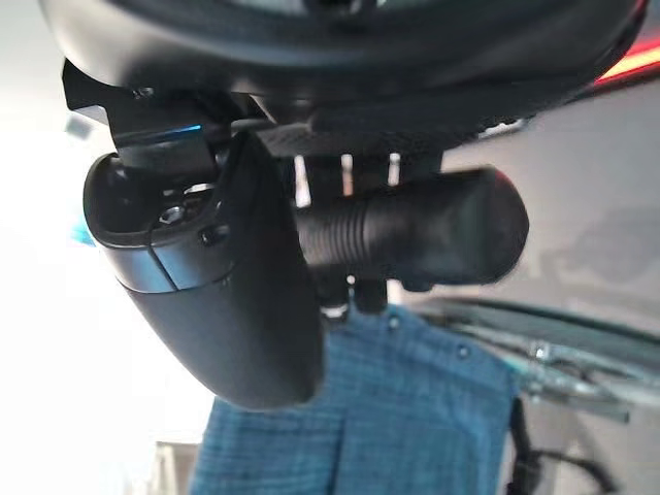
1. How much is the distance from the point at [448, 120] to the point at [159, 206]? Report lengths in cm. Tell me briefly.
I get 5.5 centimetres.
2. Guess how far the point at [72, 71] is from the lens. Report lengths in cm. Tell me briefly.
I'd say 5.2 centimetres.
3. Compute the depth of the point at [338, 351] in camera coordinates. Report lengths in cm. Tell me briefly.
Somewhere near 20.7 centimetres.
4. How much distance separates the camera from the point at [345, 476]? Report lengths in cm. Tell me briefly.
Around 18.9 centimetres.
